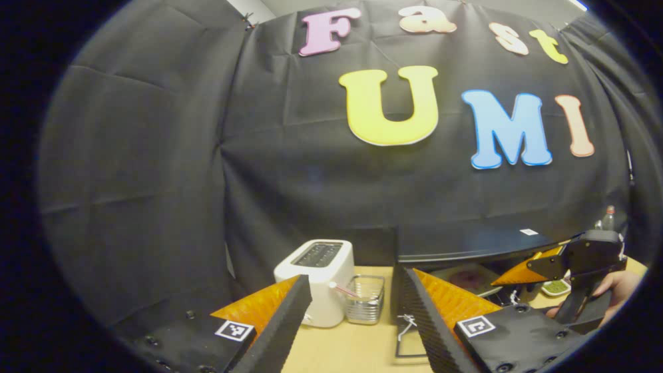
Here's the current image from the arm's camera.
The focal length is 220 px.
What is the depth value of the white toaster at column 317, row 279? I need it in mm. around 351 millimeters
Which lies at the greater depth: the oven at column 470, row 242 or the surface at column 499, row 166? the surface at column 499, row 166
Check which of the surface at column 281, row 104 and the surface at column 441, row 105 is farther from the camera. the surface at column 281, row 104
